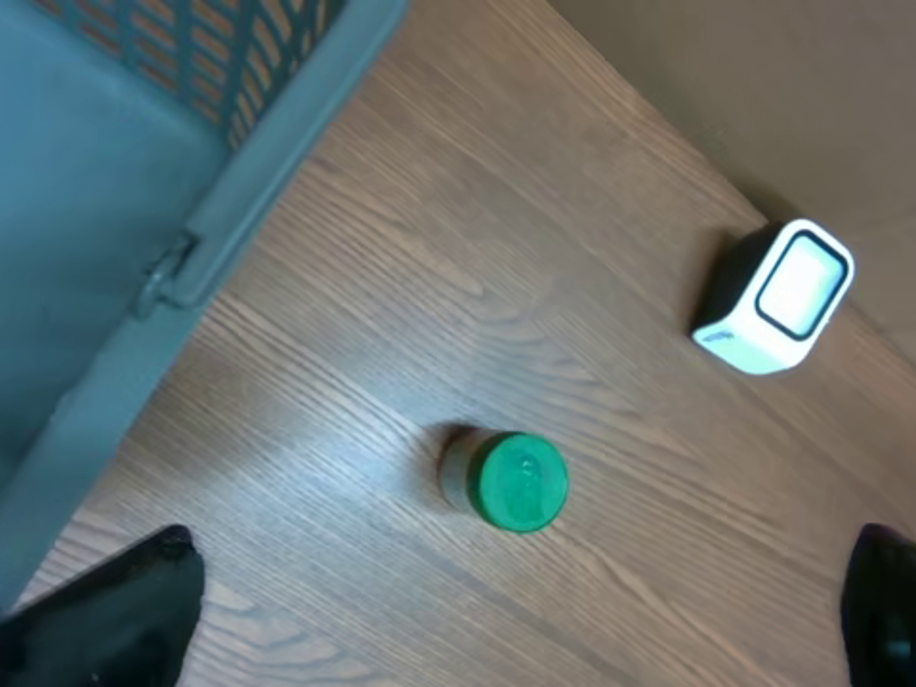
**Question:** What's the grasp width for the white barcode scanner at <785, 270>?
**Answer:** 10.5 cm

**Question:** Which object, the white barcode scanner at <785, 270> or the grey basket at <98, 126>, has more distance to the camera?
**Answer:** the white barcode scanner

